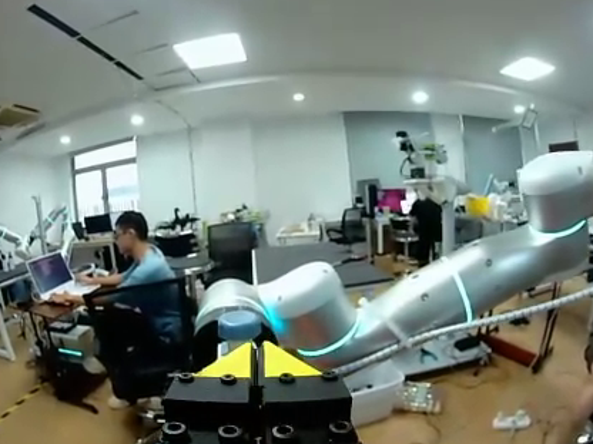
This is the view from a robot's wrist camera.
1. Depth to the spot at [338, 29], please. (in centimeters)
230.2 centimeters
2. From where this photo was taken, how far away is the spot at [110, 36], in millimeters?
1712 millimeters
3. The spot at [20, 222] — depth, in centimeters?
344.9 centimeters
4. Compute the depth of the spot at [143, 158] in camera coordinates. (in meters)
4.746 meters
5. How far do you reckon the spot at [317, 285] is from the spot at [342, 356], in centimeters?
10.4 centimeters
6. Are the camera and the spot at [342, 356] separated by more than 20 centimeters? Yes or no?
Yes
